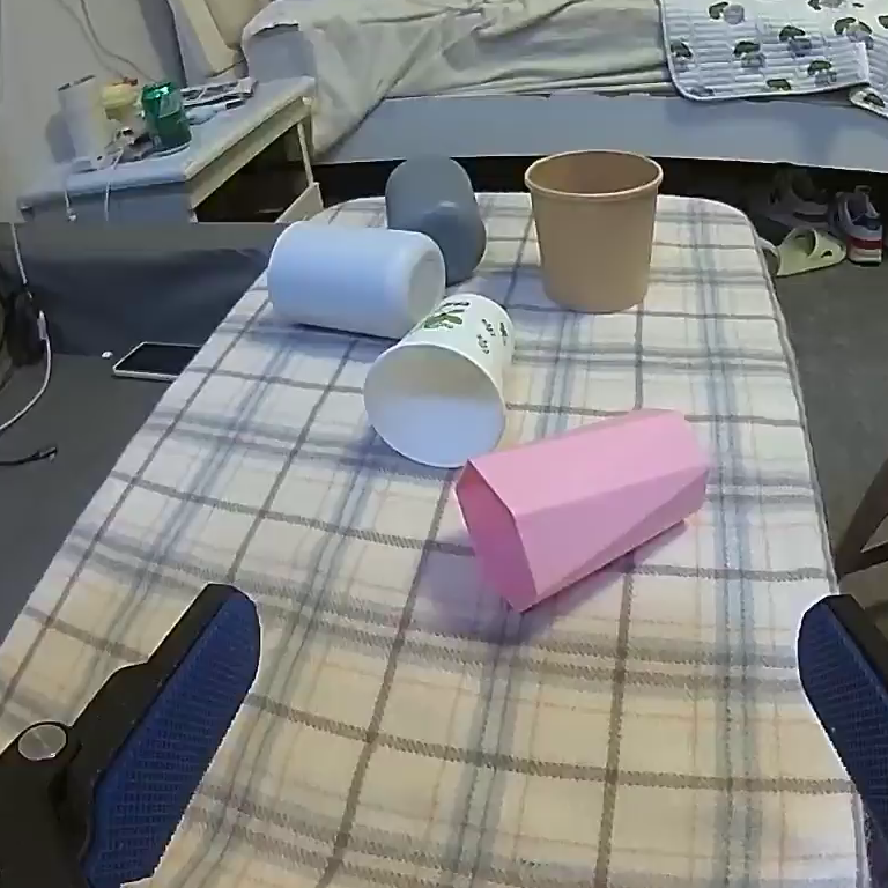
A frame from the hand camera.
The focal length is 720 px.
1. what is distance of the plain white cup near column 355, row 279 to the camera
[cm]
42.4 cm
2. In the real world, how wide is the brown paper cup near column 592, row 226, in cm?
7.5 cm
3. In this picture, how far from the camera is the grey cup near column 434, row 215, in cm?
47.6 cm
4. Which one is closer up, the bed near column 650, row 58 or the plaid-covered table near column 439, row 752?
the plaid-covered table
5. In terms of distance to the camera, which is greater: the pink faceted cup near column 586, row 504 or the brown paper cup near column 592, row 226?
the brown paper cup
